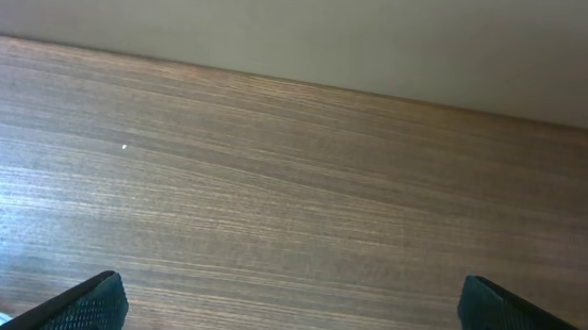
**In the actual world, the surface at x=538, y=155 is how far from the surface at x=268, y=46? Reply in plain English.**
Around 365 mm.

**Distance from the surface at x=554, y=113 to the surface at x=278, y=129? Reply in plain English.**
roughly 348 mm

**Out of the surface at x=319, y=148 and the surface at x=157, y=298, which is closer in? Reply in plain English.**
The surface at x=157, y=298.

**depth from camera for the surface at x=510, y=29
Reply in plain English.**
Roughly 301 mm.

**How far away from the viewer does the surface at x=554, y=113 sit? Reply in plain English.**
It's 431 mm away.

